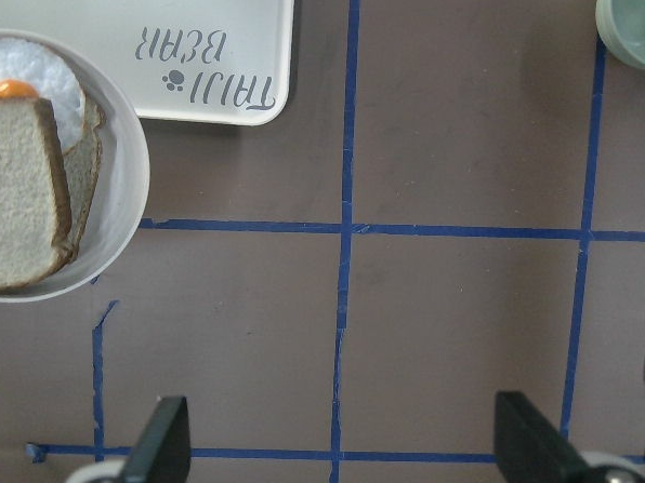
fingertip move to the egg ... 8 in to the left; 6 in up; 8 in forward
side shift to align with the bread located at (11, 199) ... 8 in to the left
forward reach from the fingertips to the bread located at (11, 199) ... 7 in
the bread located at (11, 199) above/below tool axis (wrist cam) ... 2 in up
